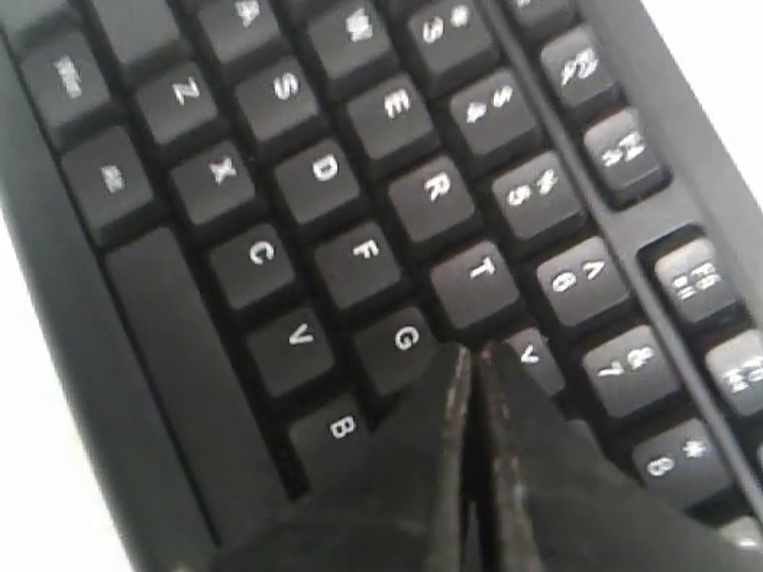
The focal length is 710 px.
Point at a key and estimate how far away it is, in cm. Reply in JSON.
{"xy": [110, 188], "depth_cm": 14.9}
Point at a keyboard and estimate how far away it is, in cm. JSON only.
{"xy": [310, 149], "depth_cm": 14.6}
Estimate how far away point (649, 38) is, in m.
0.145
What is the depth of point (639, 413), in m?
0.133
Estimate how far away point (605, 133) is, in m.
0.140
